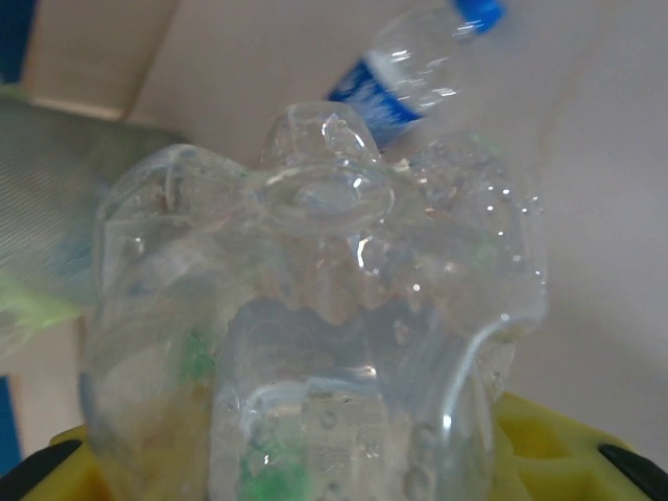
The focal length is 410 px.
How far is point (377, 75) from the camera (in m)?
0.250
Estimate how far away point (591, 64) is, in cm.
22.3
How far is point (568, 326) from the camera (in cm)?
23.9
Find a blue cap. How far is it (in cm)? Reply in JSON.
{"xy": [483, 15], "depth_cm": 22.8}
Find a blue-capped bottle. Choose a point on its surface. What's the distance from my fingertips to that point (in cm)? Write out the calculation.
Where the fingertips would meet: at (337, 397), depth ≈ 9.4 cm
Blue-capped bottle: at (409, 72), depth ≈ 24.5 cm
Ahead = object depth - fingertip depth = 24.5 - 9.4 = 15.1 cm
Right of the fingertips ≈ 4.5 cm
Down from the fingertips ≈ -14.1 cm
Total distance = √(ahead² + right² + down²) = √(15.1² + 4.5² + (-14.1)²) = 21.1 cm
